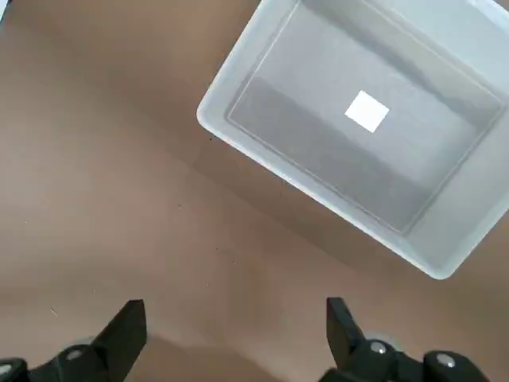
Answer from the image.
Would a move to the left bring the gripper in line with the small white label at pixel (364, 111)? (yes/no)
No
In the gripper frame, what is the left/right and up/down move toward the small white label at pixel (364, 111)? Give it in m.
Right 0.147 metres / up 0.130 metres
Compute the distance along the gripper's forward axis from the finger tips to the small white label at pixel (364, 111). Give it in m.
0.253 metres
